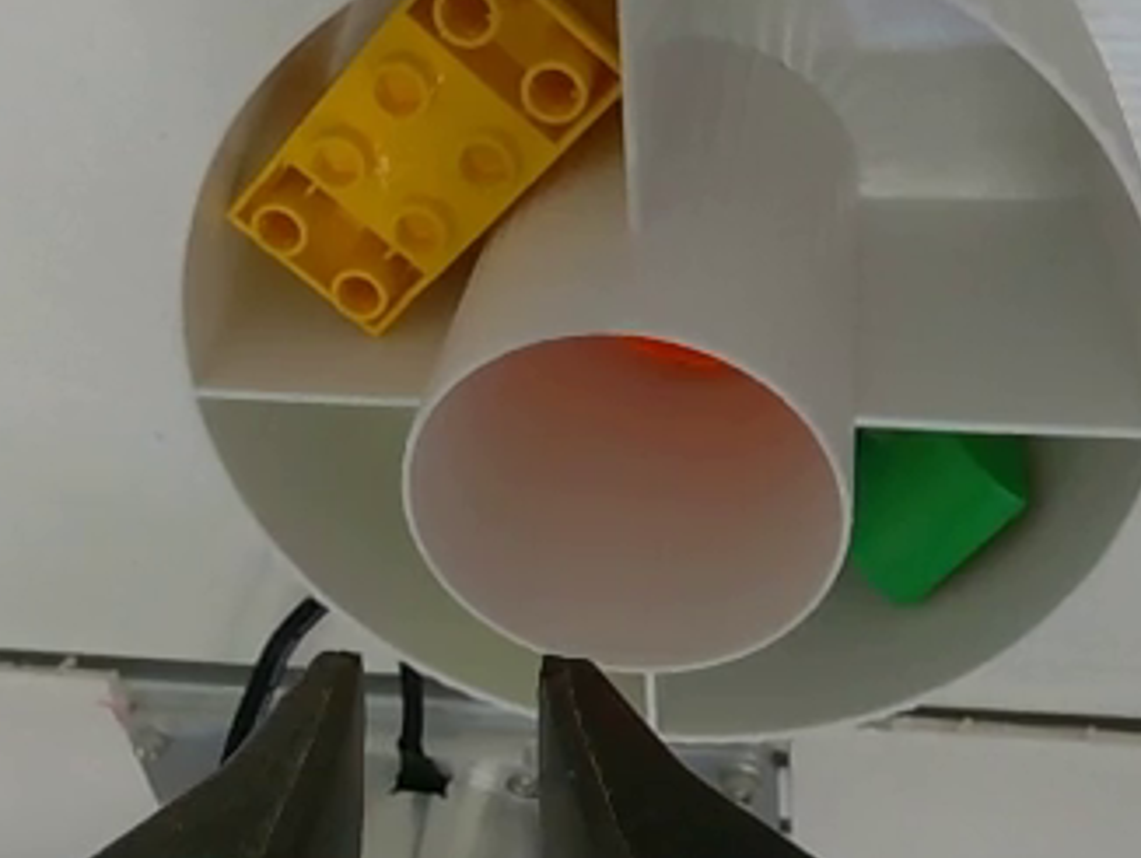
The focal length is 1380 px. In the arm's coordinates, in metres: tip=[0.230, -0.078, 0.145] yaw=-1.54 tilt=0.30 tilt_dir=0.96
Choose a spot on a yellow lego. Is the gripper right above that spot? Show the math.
Yellow lego: at (491, 68)
Spot straight below the gripper: (647, 80)
Gap right in the image ≈ -0.015 m
Gap up in the image ≈ 0.031 m
Image right, in the arm's axes = (cos(yaw), sin(yaw)) = (cos(-1.54), sin(-1.54)) = (0.031, -1.000)
Image up, in the arm's axes = (-sin(yaw), cos(yaw)) = (1.000, 0.031)
Move = gap right × image right + gap up × image up = -0.015 × (0.031, -1.000) + 0.031 × (1.000, 0.031) = (0.031, 0.016) m
Target = tip + move = (0.230, -0.078) + (0.031, 0.016) = (0.261, -0.062) m
Length of the move = √(0.031² + 0.016²) = 0.035 m
Lined up (within 0.02 m)? 0.035 ≥ 0.02, so no
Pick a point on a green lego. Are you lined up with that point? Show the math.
Green lego: at (932, 495)
Spot straight below the gripper: (647, 80)
Gap right in the image ≈ 0.061 m
Gap up in the image ≈ -0.039 m
Image right, in the arm's axes = (cos(yaw), sin(yaw)) = (cos(-1.54), sin(-1.54)) = (0.031, -1.000)
Image up, in the arm's axes = (-sin(yaw), cos(yaw)) = (1.000, 0.031)
Move = gap right × image right + gap up × image up = 0.061 × (0.031, -1.000) + (-0.039) × (1.000, 0.031) = (-0.037, -0.062) m
Target = tip + move = (0.230, -0.078) + (-0.037, -0.062) = (0.193, -0.140) m
Length of the move = √((-0.037)² + (-0.062)²) = 0.072 m
Lined up (within 0.02 m)? 0.072 ≥ 0.02, so no
